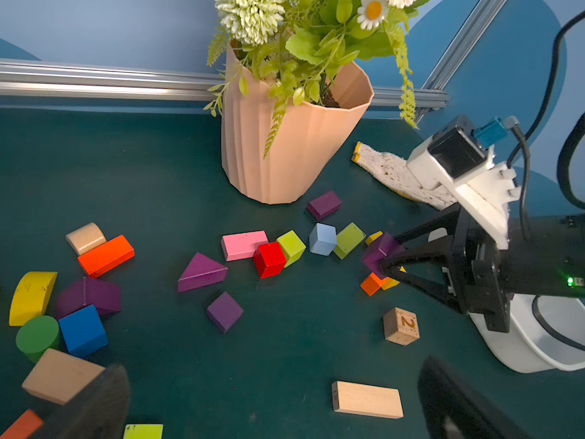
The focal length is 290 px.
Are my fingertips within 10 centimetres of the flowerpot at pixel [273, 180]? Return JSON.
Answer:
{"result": false}
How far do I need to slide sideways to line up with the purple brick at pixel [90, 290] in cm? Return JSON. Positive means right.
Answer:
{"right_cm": -17.3}
